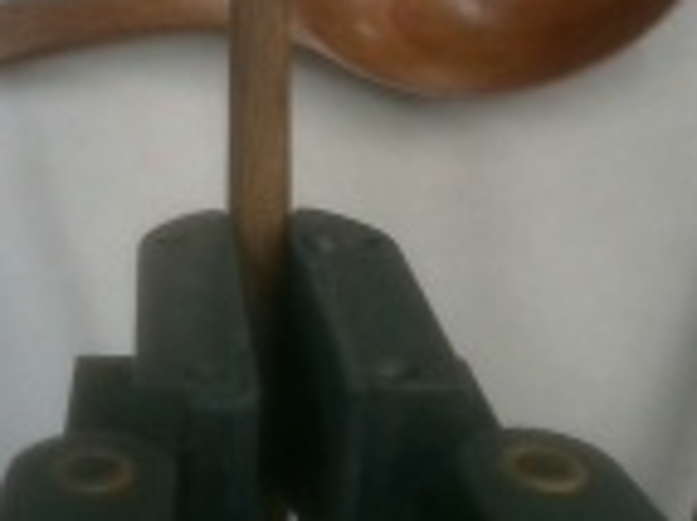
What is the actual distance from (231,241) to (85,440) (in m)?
0.030

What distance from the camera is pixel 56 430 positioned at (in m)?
0.166

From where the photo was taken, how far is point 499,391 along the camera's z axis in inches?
7.20

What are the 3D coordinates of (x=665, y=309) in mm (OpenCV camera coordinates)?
(52, 8, 191)

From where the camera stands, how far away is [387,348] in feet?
0.254

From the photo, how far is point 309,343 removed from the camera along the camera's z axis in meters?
0.084

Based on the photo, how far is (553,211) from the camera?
189 mm

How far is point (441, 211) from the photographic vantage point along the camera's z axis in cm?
18.4

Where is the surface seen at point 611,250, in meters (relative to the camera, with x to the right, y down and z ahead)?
(0.043, -0.002, 0.190)

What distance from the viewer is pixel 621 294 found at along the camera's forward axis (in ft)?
0.621

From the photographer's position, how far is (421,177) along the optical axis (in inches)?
7.26

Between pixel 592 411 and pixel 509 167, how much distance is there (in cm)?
4.3

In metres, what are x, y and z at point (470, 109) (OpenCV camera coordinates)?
(0.020, -0.026, 0.187)

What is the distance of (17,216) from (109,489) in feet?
0.371

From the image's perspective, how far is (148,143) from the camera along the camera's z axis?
17.5cm
